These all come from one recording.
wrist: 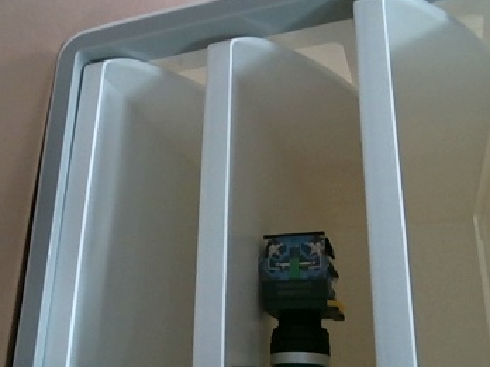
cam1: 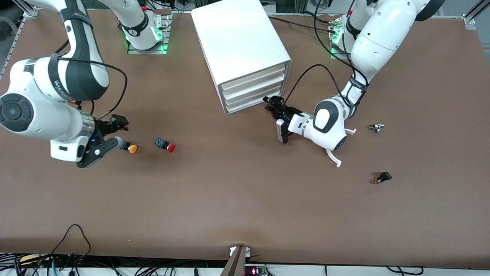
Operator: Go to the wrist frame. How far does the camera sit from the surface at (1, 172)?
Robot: 225 mm
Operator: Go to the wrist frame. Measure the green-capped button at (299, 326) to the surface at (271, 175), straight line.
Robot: 84 mm
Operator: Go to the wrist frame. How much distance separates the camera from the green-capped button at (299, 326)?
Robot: 266 mm
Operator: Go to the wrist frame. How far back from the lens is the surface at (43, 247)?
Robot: 232 mm
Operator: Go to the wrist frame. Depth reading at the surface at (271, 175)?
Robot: 304 mm
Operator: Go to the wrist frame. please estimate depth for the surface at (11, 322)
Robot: 223 mm
